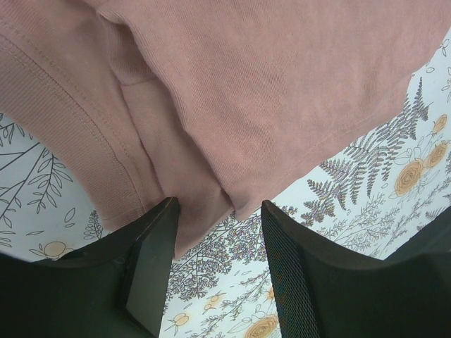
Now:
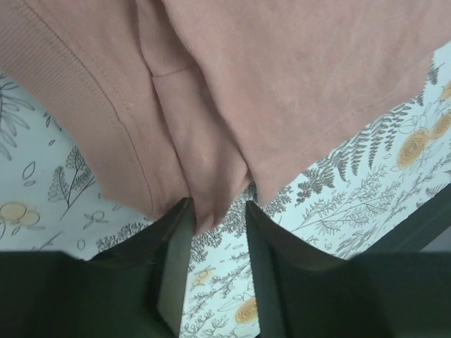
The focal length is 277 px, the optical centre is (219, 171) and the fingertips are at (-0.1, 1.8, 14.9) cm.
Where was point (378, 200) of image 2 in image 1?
[378, 225]
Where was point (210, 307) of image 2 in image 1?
[220, 329]
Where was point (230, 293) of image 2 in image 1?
[239, 316]
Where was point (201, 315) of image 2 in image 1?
[212, 337]
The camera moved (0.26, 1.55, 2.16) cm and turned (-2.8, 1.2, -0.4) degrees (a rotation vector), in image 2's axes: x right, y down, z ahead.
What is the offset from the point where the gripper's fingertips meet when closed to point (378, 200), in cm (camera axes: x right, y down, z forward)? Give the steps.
Same point in image 1: (378, 225)
Lens distortion: small
With the camera's turn undone = (378, 225) rotated by (2.8, -1.2, 0.4) degrees = (369, 212)
Disparity in y = 212 - 200 = 12 px
Pixels from centre = 212 - 171 = 41 px
Depth = (focal length × move down - pixels from centre × move ahead) / disparity = (277 × 1.55 - 41 × 2.16) / 12 = (429.35 - 88.56) / 12 = 340.79 / 12 = 28.4 cm
Right of the camera = (x - centre x) × depth / focal length = (378 - 219) × 28.4 / 277 = 16.3 cm
Down from the camera = (y - centre y) × depth / focal length = (200 - 171) × 28.4 / 277 = 3.0 cm
From the fingertips = (right, down, depth) - fingertips = (16.3, 3.0, 28.4) - (-0.1, 1.8, 14.9) = (16.4, 1.2, 13.5) cm
If I closed now, would that point be between the fingertips? no
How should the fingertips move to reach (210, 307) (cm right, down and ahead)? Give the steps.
Same point in image 1: (220, 329)
Lens distortion: small
With the camera's turn undone = (220, 329) rotated by (2.8, -1.2, 0.4) degrees = (213, 312)
Disparity in y = 312 - 307 = 5 px, too small to triangulate
Depth by eye ≈ 23.2 cm
Right of the camera = (x - centre x) × depth / focal length = (210 - 219) × 23.2 / 277 = -0.8 cm
Down from the camera = (y - centre y) × depth / focal length = (307 - 171) × 23.2 / 277 = 11.4 cm
From the fingertips = (right, down, depth) - fingertips = (-0.8, 11.4, 23.2) - (-0.1, 1.8, 14.9) = (-0.7, 9.6, 8.3) cm
If I closed now, would that point be between the fingertips? no
